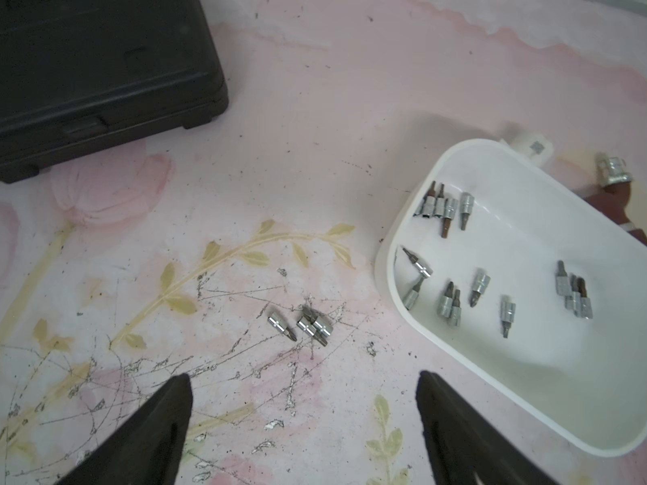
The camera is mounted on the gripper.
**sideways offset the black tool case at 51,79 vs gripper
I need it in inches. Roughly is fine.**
left 7

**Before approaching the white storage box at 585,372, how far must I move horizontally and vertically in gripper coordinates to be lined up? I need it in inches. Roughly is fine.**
right 11, down 6

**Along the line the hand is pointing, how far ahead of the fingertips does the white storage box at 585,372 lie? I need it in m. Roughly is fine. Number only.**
0.12

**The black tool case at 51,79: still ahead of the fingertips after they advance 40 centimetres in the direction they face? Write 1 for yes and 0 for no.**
0

